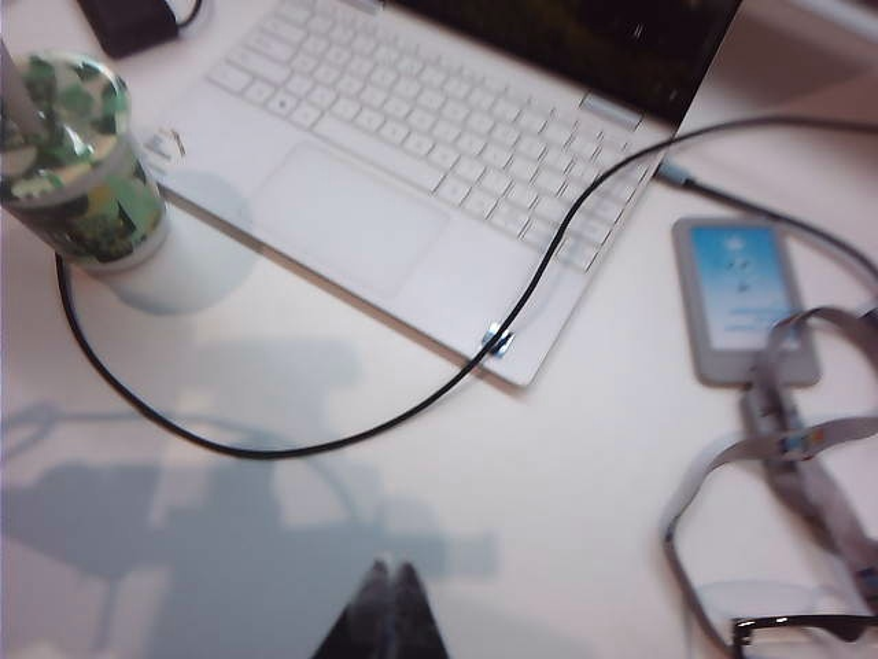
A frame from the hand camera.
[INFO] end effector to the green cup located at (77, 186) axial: 21.7 cm
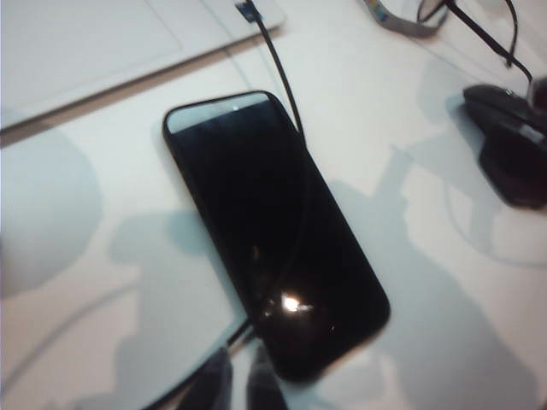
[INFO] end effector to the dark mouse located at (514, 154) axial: 23.2 cm
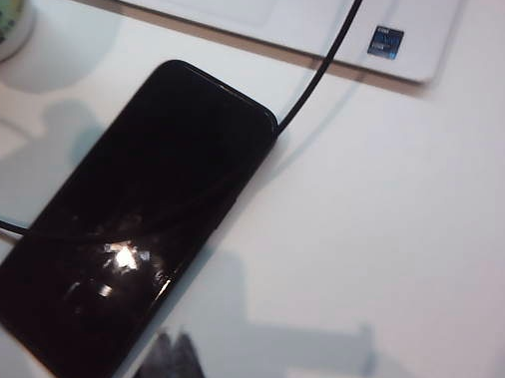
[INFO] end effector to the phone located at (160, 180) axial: 13.0 cm
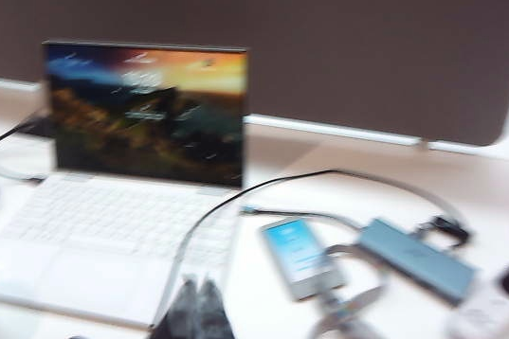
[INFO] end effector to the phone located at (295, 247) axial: 30.1 cm
